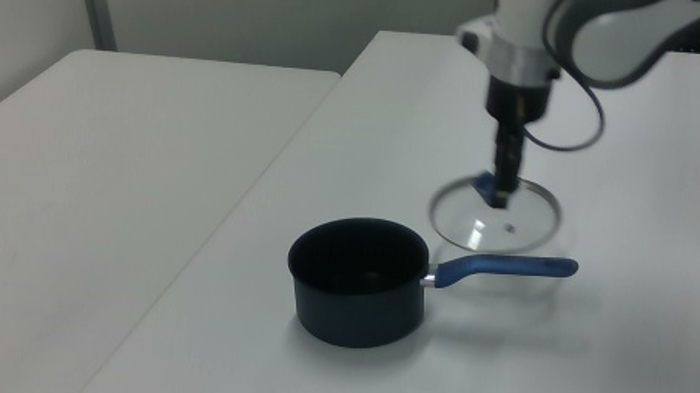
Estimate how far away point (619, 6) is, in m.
0.884
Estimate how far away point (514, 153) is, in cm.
109.0
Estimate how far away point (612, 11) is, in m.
0.886
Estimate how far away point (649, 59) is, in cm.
90.2
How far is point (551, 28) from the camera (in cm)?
100.7
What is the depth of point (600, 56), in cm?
90.2
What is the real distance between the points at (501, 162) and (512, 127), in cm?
4.3
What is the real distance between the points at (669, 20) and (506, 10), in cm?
19.1
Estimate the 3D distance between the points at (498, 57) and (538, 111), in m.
0.085
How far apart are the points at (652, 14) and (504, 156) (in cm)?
25.7
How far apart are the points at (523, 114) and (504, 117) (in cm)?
2.1
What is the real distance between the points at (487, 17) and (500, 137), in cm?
14.1
